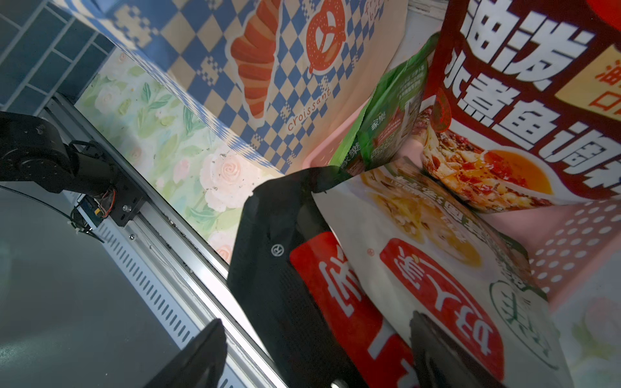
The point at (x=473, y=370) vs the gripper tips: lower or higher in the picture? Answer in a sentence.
The point at (x=473, y=370) is lower in the picture.
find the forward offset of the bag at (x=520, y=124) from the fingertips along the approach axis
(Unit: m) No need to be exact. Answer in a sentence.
The gripper's remaining advance to be level with the bag at (x=520, y=124) is 0.11 meters.
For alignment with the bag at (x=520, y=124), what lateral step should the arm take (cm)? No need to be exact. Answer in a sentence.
Laterally, the bag at (x=520, y=124) lies away from the gripper tips by 16 centimeters right.
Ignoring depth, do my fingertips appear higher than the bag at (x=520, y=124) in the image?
No.
